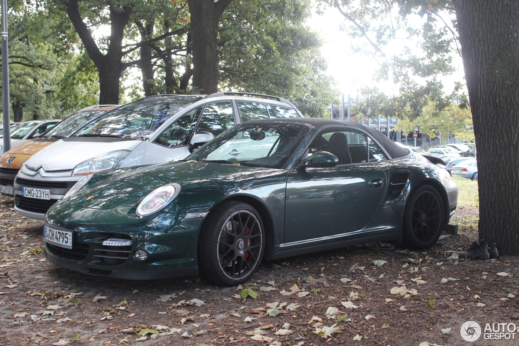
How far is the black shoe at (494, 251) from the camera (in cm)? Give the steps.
Edge pixels: (491, 243), (495, 258)
Actual size across the view ~ 16.9 cm
Size in the image = sqrt((495 - 491)**2 + (258 - 243)**2) = 16 px
Focal length ~ 480 px
Depth = focal length * actual size / size in the image = 480 * 16.9 / 16 = 507.0 cm
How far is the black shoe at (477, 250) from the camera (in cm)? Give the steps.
Edge pixels: (468, 251), (488, 252)
Actual size across the view ~ 21.7 cm
Size in the image = sqrt((488 - 468)**2 + (252 - 251)**2) = 20 px
Depth = focal length * actual size / size in the image = 480 * 21.7 / 20 = 520.8 cm
